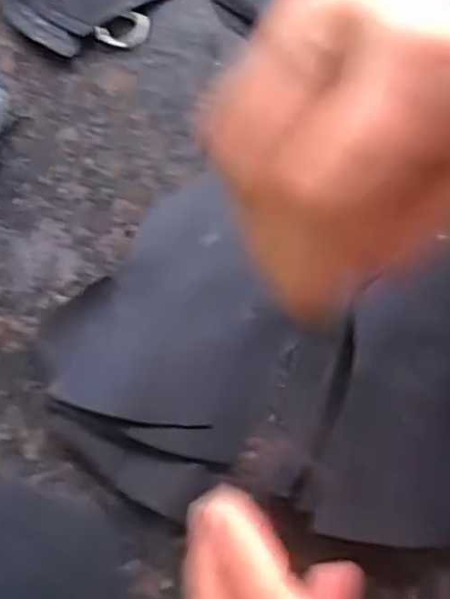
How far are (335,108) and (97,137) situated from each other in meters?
0.210

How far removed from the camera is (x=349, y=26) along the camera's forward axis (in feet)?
0.570

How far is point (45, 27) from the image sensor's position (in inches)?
14.40

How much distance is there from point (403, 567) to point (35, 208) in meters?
0.231

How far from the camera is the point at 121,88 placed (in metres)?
0.361

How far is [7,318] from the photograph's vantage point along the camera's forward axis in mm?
319

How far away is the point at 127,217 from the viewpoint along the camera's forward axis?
338 millimetres

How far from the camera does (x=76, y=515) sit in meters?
0.293

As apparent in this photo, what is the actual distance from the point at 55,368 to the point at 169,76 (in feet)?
0.556

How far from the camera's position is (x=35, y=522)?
0.952 feet

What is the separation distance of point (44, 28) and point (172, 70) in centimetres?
7.8

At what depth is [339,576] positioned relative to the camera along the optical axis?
0.230 meters

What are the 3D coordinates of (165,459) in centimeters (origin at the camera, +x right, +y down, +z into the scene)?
(-2.6, 6.6, 29.7)

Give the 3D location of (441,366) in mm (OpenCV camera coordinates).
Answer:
(92, 27, 306)

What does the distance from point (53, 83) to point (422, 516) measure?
27.7cm

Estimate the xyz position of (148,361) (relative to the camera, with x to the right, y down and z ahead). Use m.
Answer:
(-0.034, 0.026, 0.300)

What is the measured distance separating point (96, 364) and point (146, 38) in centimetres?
18.8

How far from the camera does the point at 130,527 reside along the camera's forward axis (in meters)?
0.294
